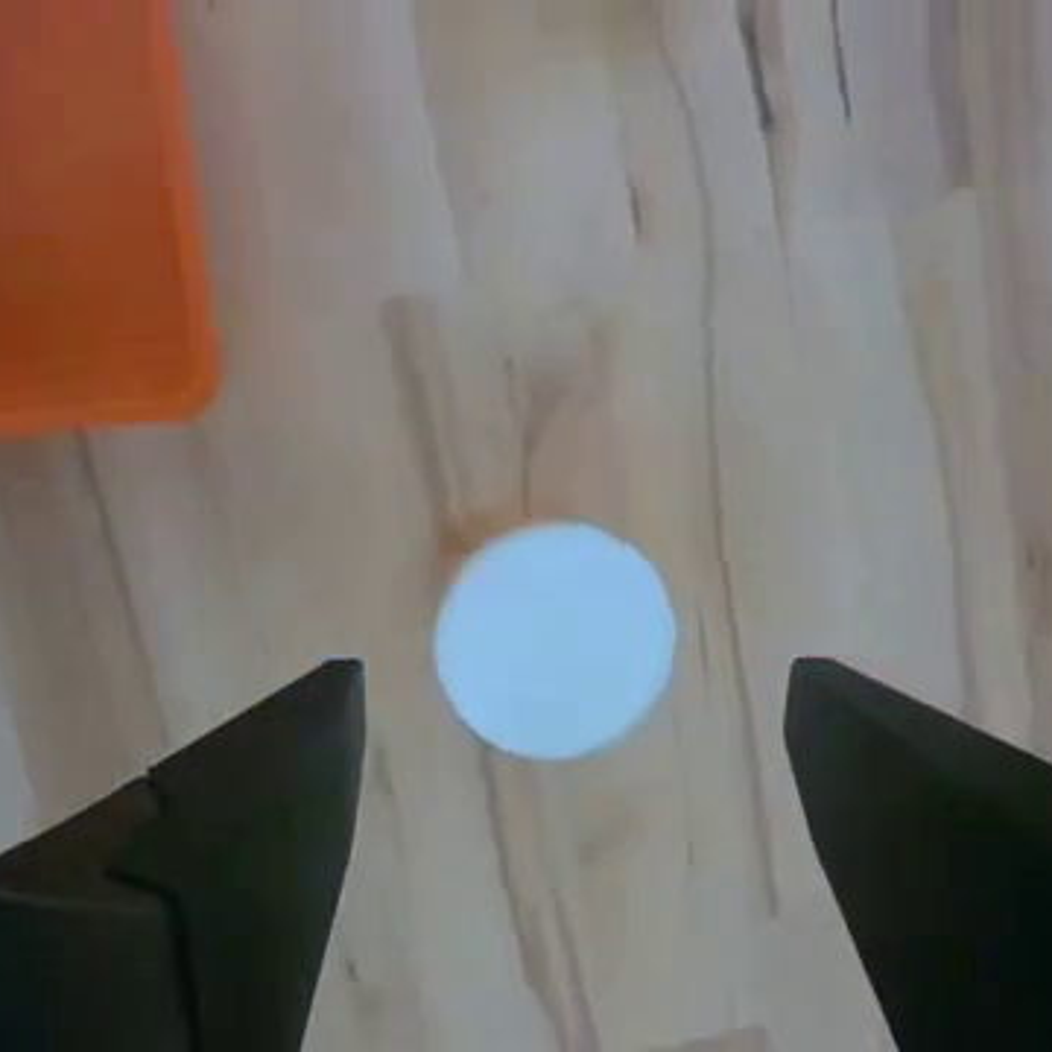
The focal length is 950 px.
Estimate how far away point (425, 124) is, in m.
0.224
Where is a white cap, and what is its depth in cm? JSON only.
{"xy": [553, 641], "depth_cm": 17.6}
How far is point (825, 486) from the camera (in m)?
0.245
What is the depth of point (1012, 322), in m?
0.243
